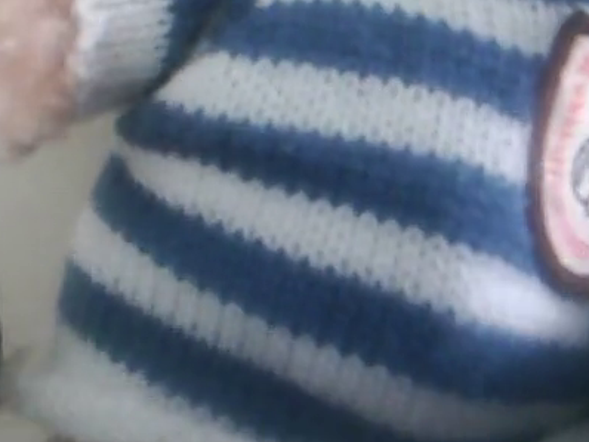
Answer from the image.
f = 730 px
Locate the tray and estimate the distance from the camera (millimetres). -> The camera can't see the tray from here.
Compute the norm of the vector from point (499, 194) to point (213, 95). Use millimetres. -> About 34 millimeters, straight-line.
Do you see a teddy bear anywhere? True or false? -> True
